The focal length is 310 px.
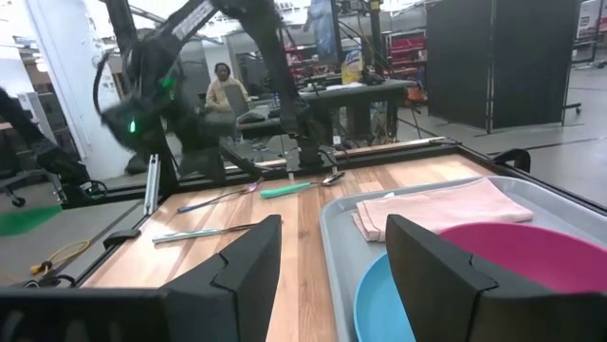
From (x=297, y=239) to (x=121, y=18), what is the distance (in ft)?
2.043

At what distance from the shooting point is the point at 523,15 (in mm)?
3049

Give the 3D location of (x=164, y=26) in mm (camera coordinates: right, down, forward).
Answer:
(-222, -232, 485)

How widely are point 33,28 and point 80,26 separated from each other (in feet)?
1.393

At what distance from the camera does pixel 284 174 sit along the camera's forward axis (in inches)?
30.66

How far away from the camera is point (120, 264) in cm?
49.0

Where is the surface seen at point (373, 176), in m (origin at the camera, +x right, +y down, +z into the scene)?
(0.155, 0.009, 0.691)

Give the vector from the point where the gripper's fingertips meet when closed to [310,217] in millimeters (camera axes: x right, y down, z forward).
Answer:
(1, 62, 446)

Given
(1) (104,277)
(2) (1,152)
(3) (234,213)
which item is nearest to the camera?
(1) (104,277)

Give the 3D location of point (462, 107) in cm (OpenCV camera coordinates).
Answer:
(192.1, -78.1, 371.3)

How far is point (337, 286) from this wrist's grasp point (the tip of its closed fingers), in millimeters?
259

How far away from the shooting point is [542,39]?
307.6 cm

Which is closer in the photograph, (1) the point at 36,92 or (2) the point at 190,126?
(2) the point at 190,126

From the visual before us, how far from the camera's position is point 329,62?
142.1cm

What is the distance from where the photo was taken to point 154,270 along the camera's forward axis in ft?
1.514

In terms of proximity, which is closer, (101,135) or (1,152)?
(1,152)

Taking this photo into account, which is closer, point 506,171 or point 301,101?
point 506,171

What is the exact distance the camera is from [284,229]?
0.527 m

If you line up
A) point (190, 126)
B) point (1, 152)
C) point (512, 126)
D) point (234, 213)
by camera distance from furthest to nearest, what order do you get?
1. point (512, 126)
2. point (1, 152)
3. point (234, 213)
4. point (190, 126)

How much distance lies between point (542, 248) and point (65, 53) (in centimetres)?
429.4

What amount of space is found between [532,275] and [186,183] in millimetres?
739

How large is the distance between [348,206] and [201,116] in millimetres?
306

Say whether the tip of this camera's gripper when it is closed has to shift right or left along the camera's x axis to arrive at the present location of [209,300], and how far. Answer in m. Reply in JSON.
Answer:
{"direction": "left", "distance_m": 0.025}

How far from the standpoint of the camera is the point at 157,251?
1.684 ft

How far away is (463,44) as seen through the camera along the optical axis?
3526mm

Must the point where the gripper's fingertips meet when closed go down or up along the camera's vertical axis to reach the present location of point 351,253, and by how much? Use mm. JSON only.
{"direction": "down", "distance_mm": 94}

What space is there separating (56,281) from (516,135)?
379.6 centimetres
